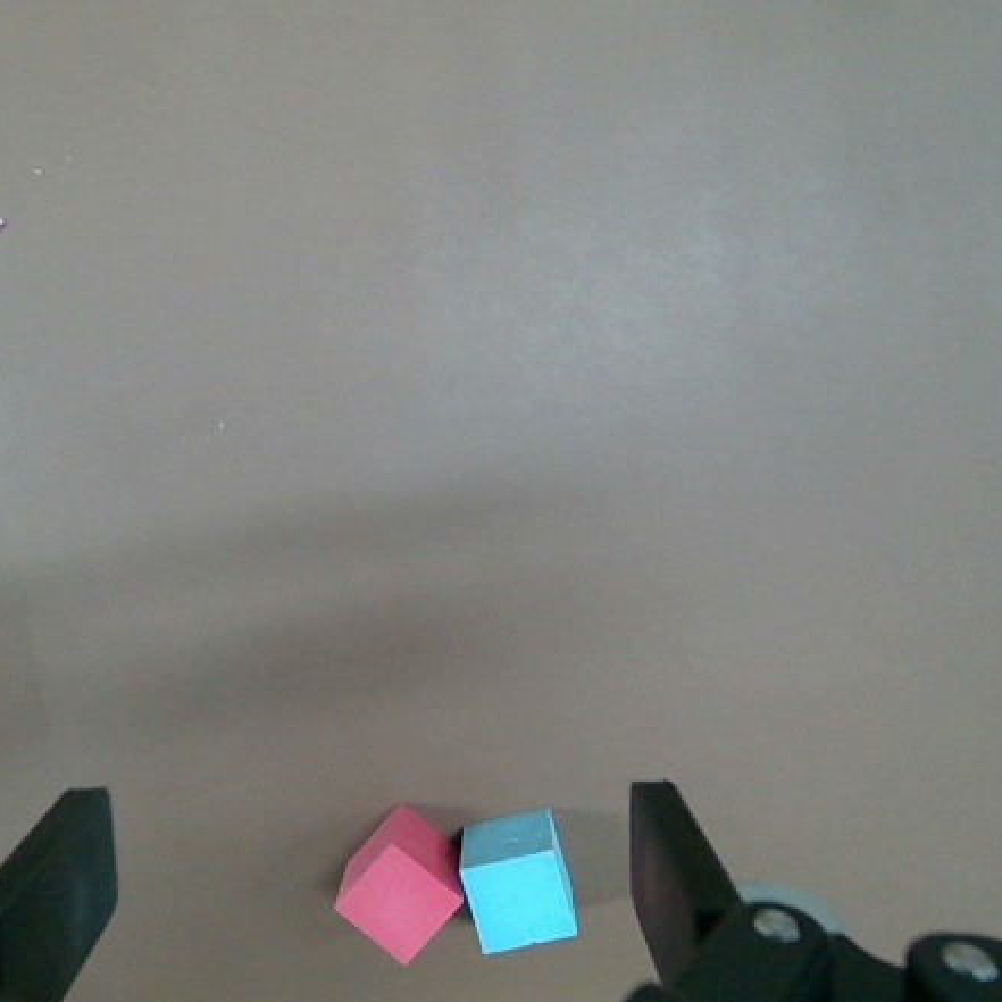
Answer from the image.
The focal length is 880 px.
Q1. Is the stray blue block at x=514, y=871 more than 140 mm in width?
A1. No

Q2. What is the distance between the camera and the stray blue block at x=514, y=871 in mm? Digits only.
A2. 550

